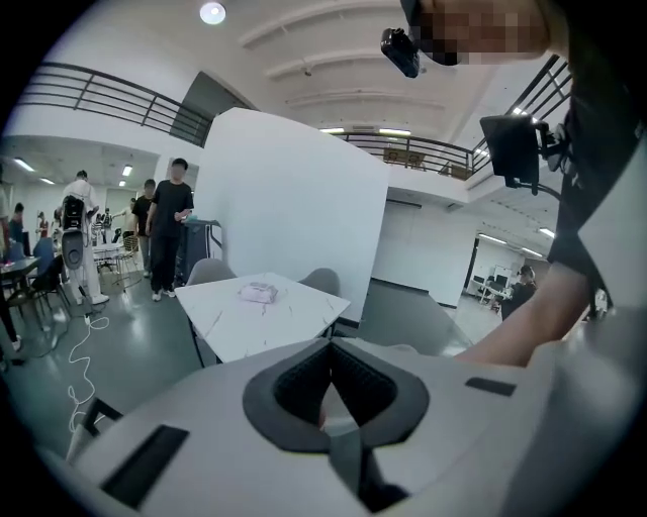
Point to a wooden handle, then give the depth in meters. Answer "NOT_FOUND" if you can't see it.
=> NOT_FOUND
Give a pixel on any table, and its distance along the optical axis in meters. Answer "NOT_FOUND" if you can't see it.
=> [253, 313], 0.58 meters
